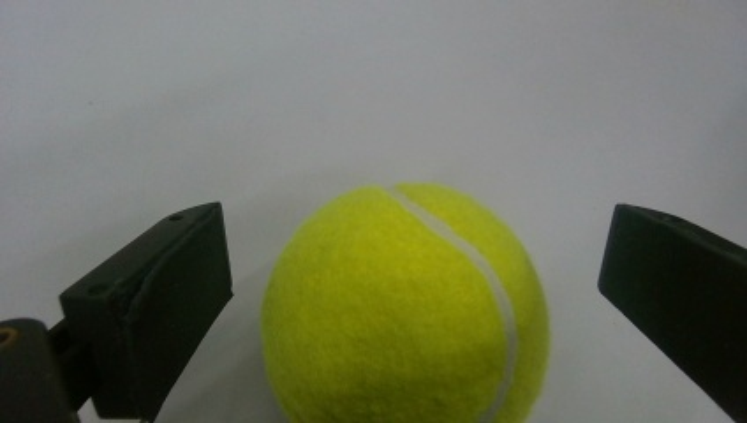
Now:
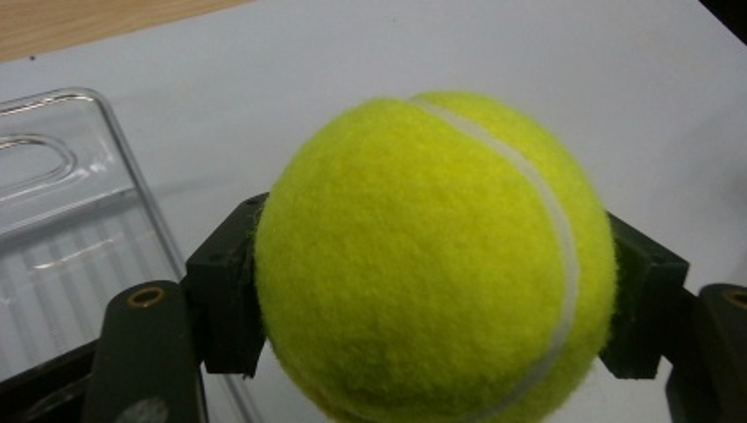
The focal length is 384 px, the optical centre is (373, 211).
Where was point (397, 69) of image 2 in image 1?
[275, 55]
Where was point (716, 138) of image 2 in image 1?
out of view
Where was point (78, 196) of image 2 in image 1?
out of view
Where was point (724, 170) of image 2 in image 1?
out of view
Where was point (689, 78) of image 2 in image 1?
[708, 36]
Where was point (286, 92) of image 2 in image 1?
[61, 110]
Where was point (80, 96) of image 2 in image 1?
out of view
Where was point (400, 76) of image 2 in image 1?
[281, 66]
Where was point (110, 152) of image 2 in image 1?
out of view
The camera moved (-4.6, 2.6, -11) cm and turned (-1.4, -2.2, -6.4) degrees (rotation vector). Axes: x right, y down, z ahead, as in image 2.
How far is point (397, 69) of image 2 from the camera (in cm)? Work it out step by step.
In image 1: (275, 55)
Lens distortion: small
With the camera's turn undone = (275, 55) rotated by (1.4, 2.2, 6.4) degrees = (308, 36)
Disparity in x = 308 - 397 = -89 px
Pixels from centre = 308 - 373 = -65 px
Depth = (focal length * move right - pixels from centre * move ahead) / disparity = (384 * (-4.6) - (-65) * (-11)) / (-89) = (-1766.4 - 715) / (-89) = -2481.4 / (-89) = 27.9 cm
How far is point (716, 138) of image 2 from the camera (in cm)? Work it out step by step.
In image 1: out of view, so can't triangulate
Depth by eye ~ 33.7 cm
